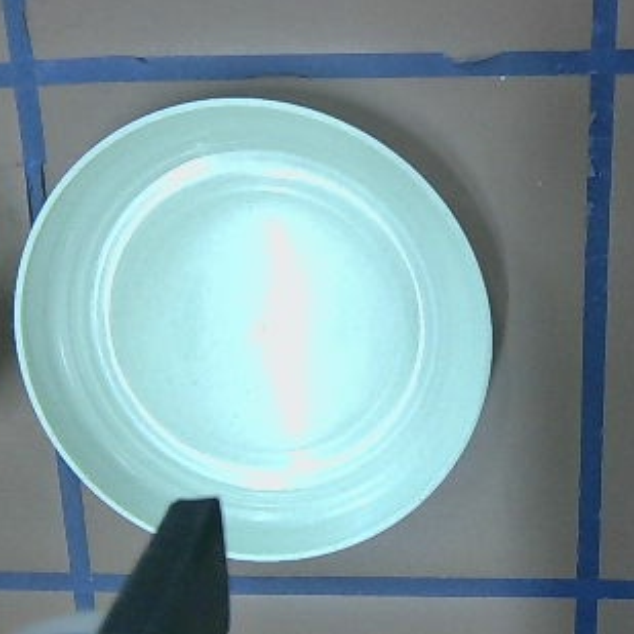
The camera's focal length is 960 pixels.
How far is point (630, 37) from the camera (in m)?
0.384
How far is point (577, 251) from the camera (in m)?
0.407
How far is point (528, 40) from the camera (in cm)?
38.6
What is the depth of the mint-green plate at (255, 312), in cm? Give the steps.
True span ≈ 19.8 cm
Opposite edges: (26, 251), (481, 403)
Span in the image = √((481 - 26)² + (403 - 251)²) = 480 px
Distance = focal length · true span / span in the image = 960 · 19.8 / 480 = 39.6 cm
